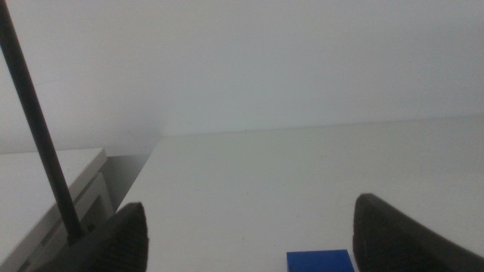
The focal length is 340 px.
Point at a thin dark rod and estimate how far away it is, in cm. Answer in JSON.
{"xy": [38, 129], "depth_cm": 39.6}
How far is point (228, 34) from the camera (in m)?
0.571
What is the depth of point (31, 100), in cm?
38.4
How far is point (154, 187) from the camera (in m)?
0.498
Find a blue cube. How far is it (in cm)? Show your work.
Pixel: (321, 260)
Edges: (286, 260), (350, 260)
Span in the image = 350 - 286 = 64 px
Real span ≈ 4.9 cm
Depth = focal length * real span / span in the image = 340 * 4.9 / 64 = 26.0 cm
